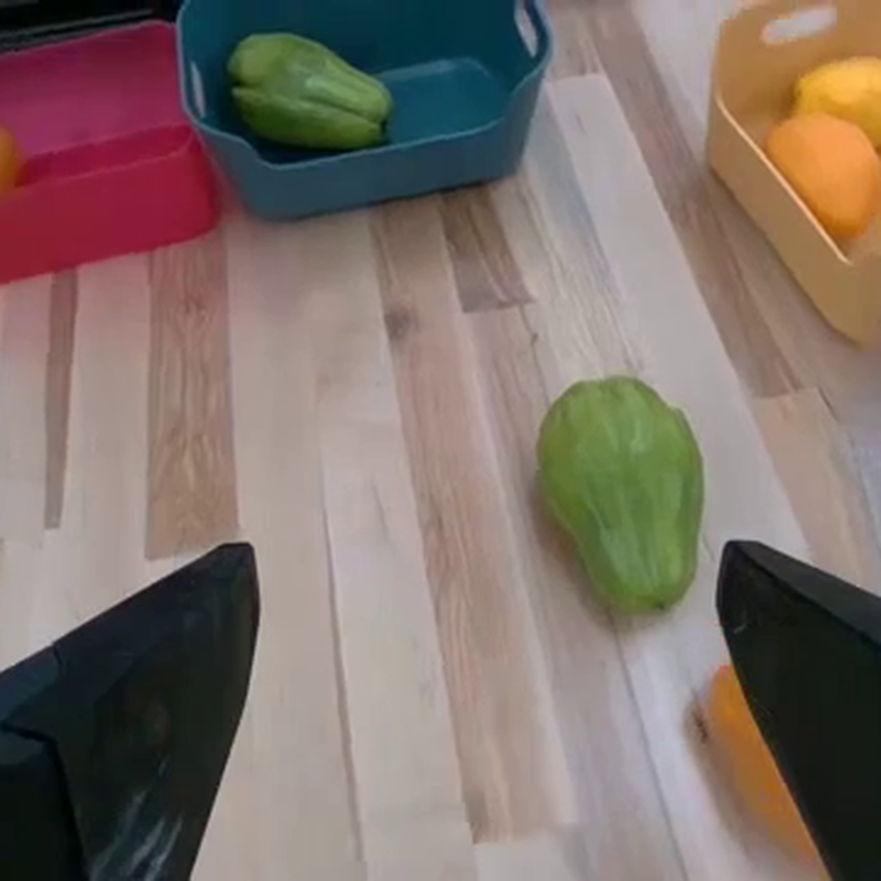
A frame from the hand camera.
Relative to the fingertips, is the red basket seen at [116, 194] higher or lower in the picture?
higher
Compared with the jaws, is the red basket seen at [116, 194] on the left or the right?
left
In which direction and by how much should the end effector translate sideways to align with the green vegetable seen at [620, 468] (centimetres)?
right 7.4
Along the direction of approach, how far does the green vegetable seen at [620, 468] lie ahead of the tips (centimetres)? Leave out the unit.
21.5
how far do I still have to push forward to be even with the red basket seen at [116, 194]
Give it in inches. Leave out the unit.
14.4
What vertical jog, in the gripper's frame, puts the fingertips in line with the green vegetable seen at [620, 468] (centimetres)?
down 6.9
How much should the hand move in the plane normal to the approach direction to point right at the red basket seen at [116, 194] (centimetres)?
left 17.8 / up 3.4
